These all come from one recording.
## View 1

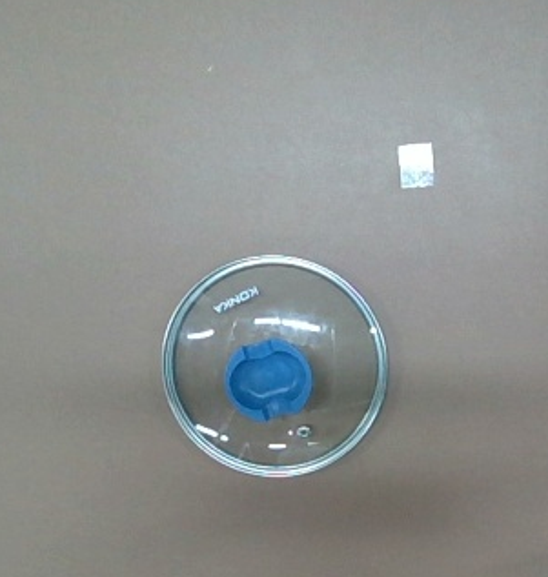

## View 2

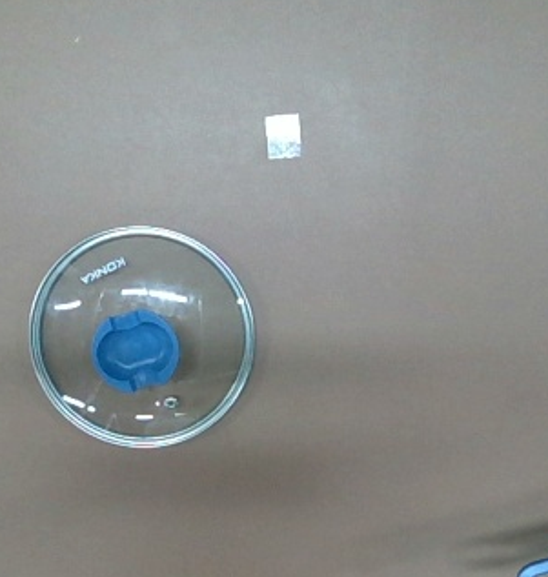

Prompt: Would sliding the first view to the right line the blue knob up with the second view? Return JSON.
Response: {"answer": "no"}

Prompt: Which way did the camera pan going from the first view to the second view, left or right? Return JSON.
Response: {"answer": "right"}

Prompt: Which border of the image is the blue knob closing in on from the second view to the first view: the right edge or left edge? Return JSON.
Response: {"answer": "right edge"}

